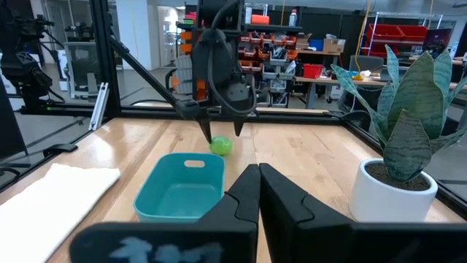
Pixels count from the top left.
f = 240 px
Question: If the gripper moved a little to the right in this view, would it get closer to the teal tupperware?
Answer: no

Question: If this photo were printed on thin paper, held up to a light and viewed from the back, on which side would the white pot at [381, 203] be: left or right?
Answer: left

